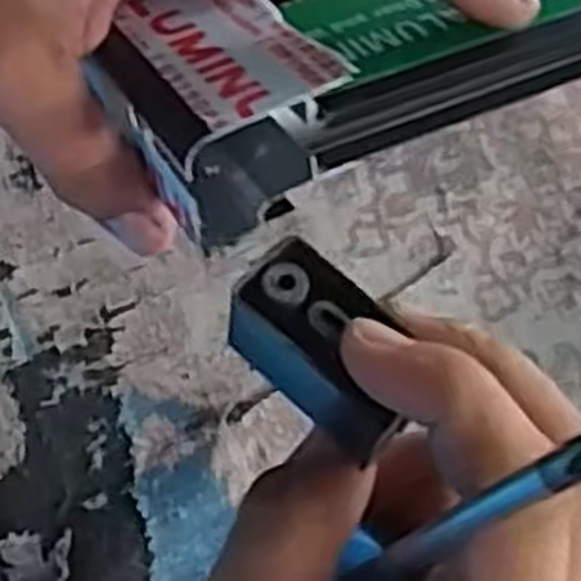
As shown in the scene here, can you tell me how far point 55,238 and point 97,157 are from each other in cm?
45.0

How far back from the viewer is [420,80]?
0.774 feet

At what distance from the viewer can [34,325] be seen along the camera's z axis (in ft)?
2.136

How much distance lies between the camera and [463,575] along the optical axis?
7.72 inches

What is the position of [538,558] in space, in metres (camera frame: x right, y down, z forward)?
(0.041, 0.045, 0.193)

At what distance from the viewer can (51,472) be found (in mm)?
617

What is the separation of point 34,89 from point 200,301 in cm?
44.3

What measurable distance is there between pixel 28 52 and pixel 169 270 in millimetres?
448

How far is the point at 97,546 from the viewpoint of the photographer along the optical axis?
0.594m

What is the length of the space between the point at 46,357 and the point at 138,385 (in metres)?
0.059

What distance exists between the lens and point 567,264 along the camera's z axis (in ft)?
2.384

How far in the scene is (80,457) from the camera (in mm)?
624

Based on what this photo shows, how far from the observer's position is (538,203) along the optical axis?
29.17 inches

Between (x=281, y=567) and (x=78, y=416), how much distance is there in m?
0.436

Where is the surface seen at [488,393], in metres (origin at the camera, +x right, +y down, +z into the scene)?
(0.035, 0.018, 0.197)

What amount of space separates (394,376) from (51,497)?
0.449m

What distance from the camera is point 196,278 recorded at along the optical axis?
683 mm

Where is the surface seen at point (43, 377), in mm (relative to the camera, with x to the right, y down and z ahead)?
(-149, 53, 639)
